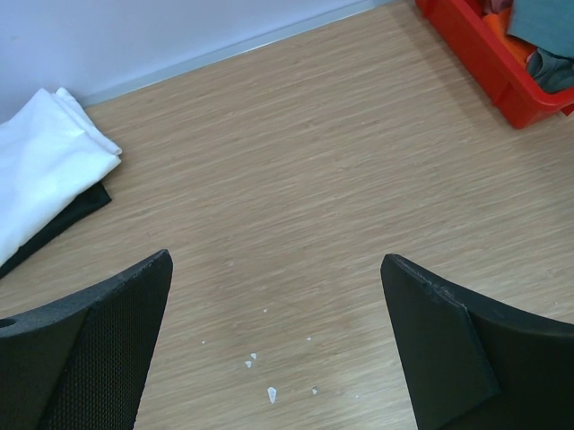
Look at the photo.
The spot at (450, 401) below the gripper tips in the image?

Yes.

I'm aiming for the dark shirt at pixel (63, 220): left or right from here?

Pretty sure it's left.

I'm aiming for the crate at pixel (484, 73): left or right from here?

Pretty sure it's right.

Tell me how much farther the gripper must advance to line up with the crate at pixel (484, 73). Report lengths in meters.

0.337 m ahead.

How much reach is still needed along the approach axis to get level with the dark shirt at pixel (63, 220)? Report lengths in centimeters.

21.8 cm along the approach axis.

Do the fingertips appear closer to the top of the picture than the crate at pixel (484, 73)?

No.

